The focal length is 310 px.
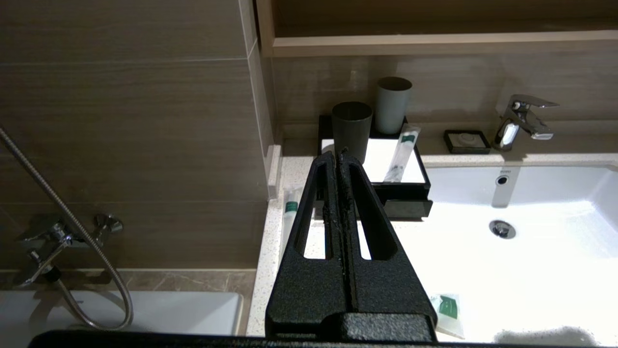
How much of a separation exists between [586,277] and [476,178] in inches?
11.41

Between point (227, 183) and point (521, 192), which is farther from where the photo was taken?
point (521, 192)

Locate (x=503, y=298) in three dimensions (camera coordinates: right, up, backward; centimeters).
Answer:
(37.8, -23.6, -59.4)

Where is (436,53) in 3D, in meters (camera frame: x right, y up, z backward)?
(0.227, 0.217, -0.548)

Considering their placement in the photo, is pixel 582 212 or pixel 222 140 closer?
pixel 222 140

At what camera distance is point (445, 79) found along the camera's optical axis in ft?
2.413

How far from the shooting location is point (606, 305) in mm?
561

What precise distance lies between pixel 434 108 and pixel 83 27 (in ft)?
2.360

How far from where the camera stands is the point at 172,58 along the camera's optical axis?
0.464 m

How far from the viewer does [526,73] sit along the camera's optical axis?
724mm

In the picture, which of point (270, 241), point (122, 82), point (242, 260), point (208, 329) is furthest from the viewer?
point (242, 260)

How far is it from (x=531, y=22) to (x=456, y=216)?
44.8cm

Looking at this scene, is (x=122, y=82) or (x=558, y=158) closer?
(x=122, y=82)

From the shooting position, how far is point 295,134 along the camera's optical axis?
2.713 feet

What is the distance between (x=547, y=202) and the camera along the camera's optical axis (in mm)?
787

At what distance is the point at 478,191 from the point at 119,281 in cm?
86.3

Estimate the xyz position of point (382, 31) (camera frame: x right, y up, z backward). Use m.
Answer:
(0.143, 0.278, -0.599)

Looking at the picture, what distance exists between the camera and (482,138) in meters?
0.777

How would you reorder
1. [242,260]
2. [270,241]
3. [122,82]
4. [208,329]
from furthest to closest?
[242,260] → [208,329] → [270,241] → [122,82]

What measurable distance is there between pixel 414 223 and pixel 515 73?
45.3 centimetres

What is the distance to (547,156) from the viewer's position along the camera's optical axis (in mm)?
740

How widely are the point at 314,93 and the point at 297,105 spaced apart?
5.3 centimetres

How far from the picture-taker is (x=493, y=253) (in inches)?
27.53
